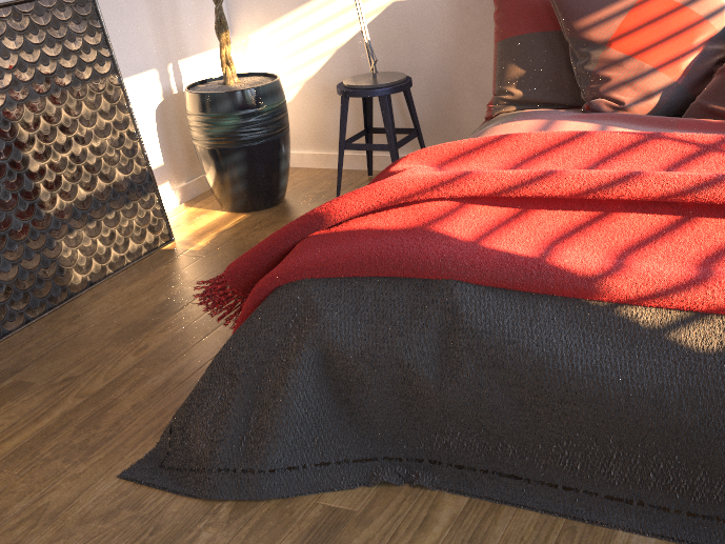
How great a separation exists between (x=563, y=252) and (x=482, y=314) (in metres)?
0.23

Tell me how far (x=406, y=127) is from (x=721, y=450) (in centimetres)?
294

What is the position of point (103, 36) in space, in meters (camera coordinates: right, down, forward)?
(-0.99, -0.90, 3.72)

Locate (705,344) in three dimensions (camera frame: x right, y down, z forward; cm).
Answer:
(68, 14, 182)

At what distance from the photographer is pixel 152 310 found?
3.31 m

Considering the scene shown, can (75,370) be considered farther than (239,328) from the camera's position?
Yes

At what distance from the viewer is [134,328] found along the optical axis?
318 cm

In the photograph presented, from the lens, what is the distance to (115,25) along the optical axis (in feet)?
13.2

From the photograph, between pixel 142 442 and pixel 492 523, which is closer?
pixel 492 523

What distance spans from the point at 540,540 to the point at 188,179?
3038mm

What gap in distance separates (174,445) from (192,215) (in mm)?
2058

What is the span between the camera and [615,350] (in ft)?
6.16

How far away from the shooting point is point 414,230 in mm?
2214

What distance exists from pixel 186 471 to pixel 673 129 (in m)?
1.74

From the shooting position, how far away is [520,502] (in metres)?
2.03

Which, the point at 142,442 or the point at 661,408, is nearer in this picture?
the point at 661,408

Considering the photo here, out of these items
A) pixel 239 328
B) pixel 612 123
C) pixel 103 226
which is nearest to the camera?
pixel 239 328

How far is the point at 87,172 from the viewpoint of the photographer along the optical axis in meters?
3.61

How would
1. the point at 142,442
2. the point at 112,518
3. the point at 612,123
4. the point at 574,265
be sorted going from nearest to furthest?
the point at 574,265
the point at 112,518
the point at 142,442
the point at 612,123

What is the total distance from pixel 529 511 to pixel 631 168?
34.4 inches

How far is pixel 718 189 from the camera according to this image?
196cm

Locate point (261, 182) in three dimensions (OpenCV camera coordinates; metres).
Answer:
(-0.44, -0.39, 4.16)

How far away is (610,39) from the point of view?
121 inches
